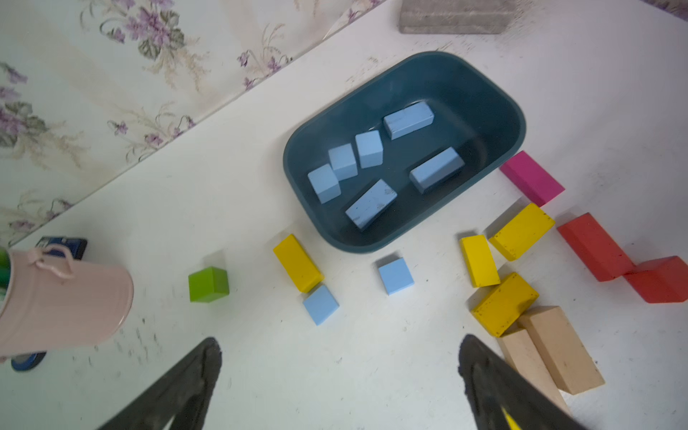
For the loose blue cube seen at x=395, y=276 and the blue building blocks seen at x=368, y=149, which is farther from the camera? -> the blue building blocks
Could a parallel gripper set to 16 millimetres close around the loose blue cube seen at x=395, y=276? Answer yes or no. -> no
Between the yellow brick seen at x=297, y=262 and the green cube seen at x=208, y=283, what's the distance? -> 104 millimetres
